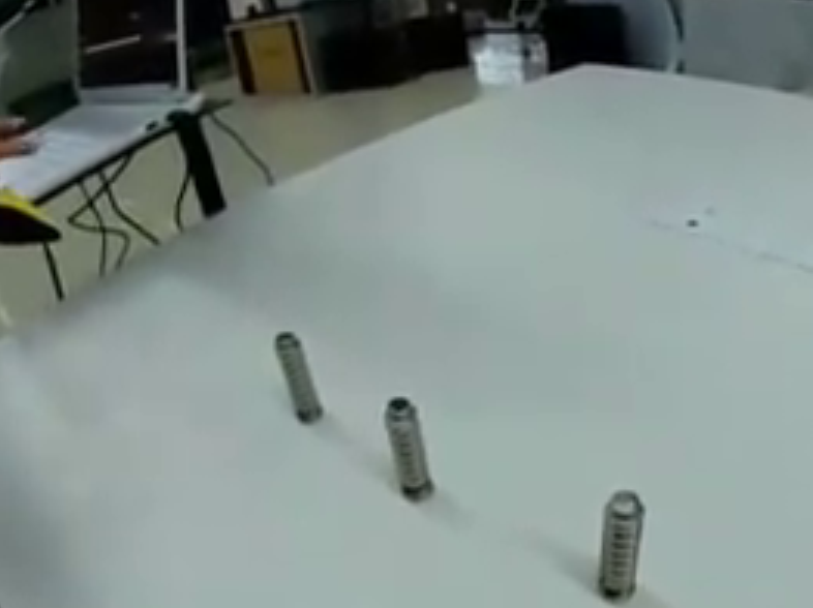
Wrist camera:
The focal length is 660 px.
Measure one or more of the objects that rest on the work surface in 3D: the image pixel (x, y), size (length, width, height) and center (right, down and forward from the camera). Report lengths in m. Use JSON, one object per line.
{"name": "metal spring", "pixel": [622, 519], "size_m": [0.015, 0.009, 0.056], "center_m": [0.085, 0.097, 0.238]}
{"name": "metal spring", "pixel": [401, 420], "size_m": [0.014, 0.013, 0.055], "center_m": [0.002, 0.073, 0.309]}

